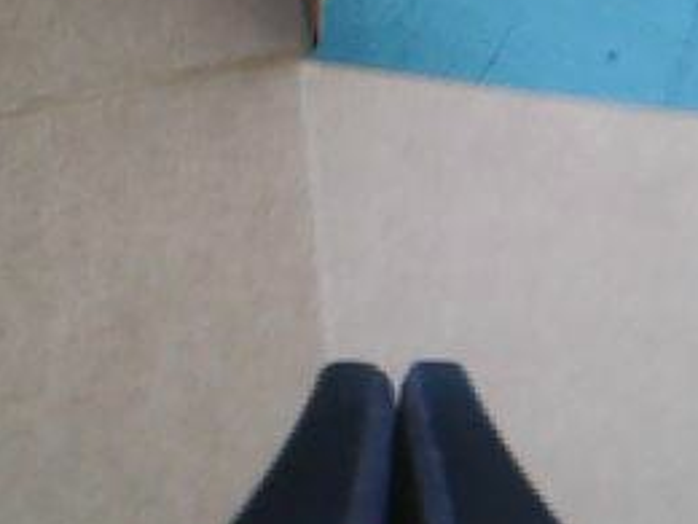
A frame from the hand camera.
<question>is pixel x=417, y=4 closer than 70 cm to the camera
A. Yes B. No</question>
<answer>A. Yes</answer>
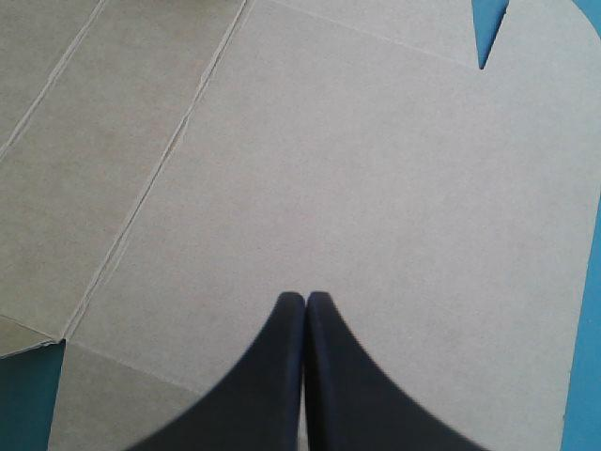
<question>is pixel x=100, y=107 closer than 57 cm to the camera
A. Yes B. No</question>
<answer>A. Yes</answer>
